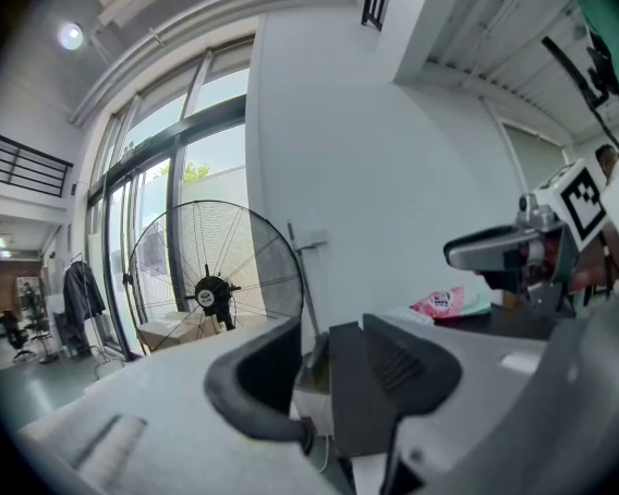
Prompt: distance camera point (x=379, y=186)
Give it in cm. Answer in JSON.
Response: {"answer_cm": 85.4}

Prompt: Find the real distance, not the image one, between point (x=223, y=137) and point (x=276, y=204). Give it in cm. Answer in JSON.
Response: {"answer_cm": 108.9}

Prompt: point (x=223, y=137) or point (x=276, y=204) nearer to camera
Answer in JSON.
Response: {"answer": "point (x=276, y=204)"}

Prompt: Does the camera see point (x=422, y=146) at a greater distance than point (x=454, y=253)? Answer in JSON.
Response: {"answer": true}

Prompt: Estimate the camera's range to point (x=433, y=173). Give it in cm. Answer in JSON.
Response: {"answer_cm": 81.6}

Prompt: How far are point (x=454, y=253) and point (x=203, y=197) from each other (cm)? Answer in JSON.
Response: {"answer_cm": 165.0}

